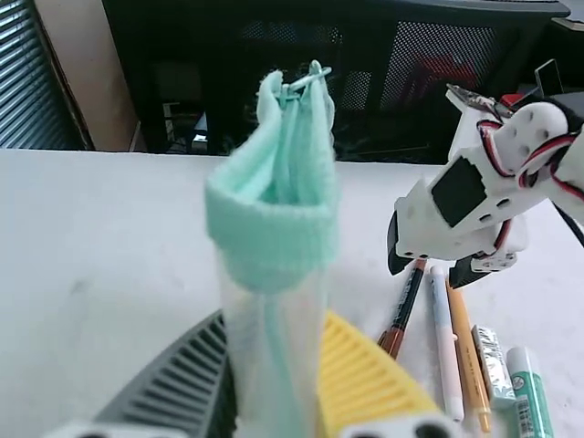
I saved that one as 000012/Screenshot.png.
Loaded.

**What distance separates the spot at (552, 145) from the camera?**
~0.185 metres

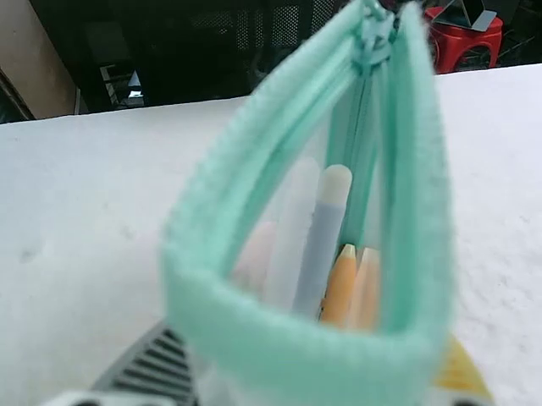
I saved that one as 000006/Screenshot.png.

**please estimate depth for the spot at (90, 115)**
~0.449 metres

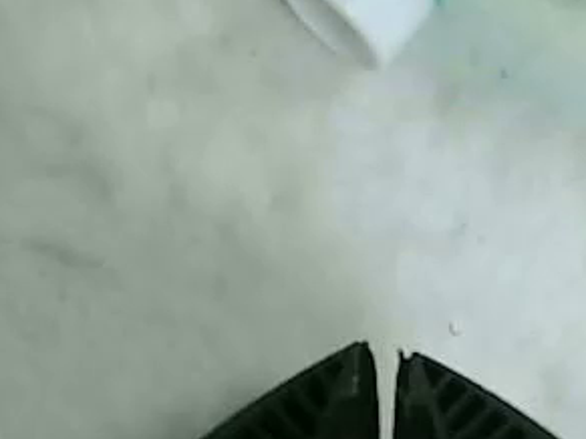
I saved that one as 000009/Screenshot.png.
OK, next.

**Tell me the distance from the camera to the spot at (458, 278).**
~0.144 metres

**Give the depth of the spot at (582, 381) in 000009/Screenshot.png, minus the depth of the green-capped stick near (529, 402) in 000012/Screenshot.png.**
-0.124 metres

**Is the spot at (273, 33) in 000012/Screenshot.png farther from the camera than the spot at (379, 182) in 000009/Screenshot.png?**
yes

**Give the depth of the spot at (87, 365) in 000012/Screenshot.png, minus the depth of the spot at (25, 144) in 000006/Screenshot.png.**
-0.132 metres

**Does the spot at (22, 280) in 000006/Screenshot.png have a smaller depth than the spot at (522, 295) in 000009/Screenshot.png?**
no

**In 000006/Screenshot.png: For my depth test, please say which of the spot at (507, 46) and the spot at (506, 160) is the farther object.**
the spot at (507, 46)

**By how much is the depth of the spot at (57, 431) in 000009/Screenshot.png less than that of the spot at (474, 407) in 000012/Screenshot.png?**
0.122 metres

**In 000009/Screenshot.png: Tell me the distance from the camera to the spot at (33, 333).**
~0.149 metres

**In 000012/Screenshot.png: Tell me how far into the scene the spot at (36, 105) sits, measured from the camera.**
~0.842 metres

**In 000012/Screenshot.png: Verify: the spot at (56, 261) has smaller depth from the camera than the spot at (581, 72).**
yes

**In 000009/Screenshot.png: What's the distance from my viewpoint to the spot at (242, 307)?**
~0.147 metres

